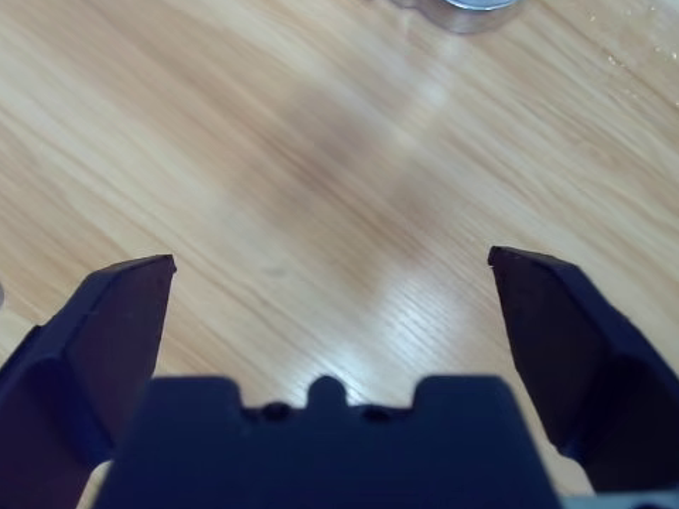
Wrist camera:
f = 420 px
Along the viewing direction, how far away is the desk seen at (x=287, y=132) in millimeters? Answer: approximately 245 mm
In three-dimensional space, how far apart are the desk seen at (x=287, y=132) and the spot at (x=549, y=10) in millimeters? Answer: approximately 154 mm
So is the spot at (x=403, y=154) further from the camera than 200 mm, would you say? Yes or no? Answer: yes
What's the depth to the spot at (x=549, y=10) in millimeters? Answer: approximately 234 mm
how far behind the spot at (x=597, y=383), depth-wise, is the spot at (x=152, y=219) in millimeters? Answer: approximately 174 mm
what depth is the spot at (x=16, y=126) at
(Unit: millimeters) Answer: approximately 253 mm
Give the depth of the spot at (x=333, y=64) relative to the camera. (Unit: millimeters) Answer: approximately 242 mm
